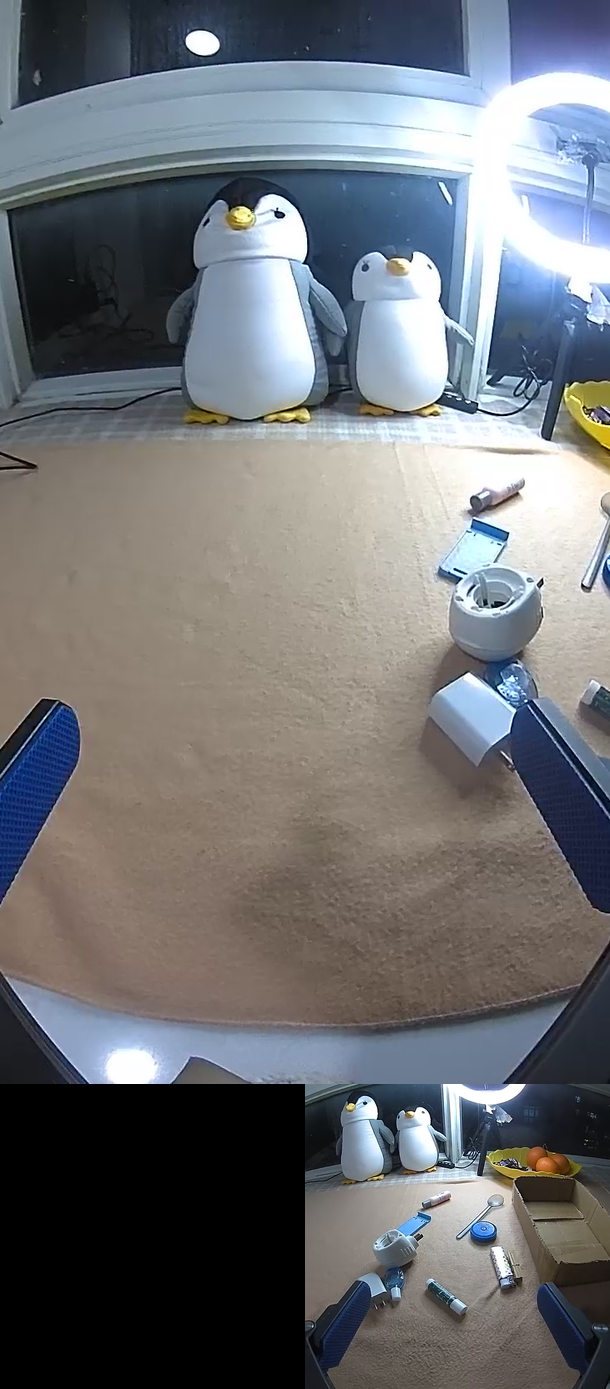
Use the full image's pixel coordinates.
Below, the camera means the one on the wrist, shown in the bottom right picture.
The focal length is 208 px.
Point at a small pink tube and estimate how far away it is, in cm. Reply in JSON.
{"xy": [435, 1199], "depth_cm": 46.7}
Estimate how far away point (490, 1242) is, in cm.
36.6
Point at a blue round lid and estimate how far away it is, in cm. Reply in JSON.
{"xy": [483, 1232], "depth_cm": 37.2}
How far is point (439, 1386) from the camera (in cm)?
17.9
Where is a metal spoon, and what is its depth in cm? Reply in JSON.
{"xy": [481, 1215], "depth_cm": 42.8}
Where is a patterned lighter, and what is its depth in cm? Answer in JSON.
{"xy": [502, 1267], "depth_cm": 30.7}
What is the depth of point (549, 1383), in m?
0.166
